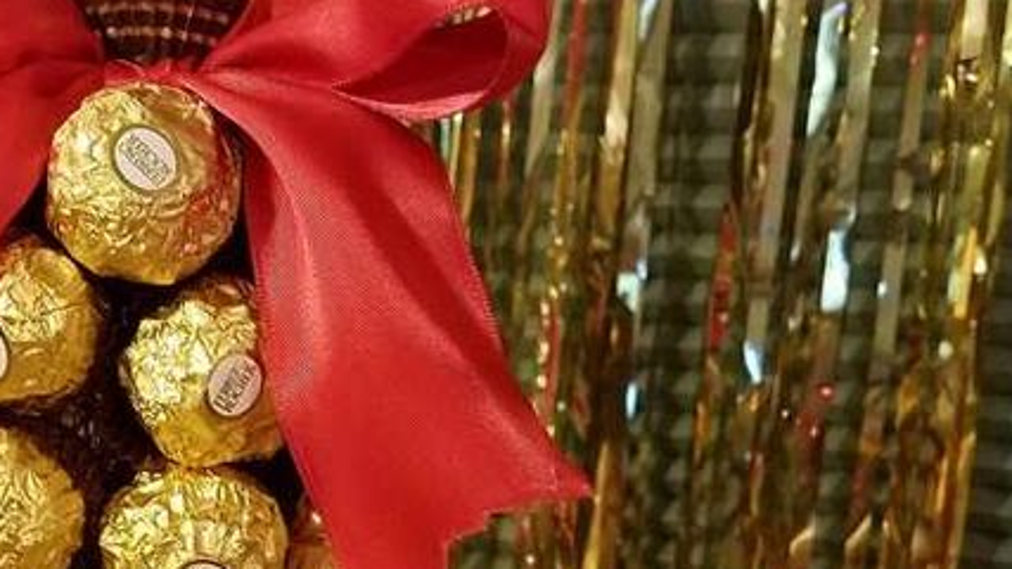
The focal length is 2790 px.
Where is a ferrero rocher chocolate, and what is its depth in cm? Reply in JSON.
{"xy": [143, 183], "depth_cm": 42.0}
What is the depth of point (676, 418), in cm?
58.2
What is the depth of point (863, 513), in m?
0.56
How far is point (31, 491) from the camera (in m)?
0.43
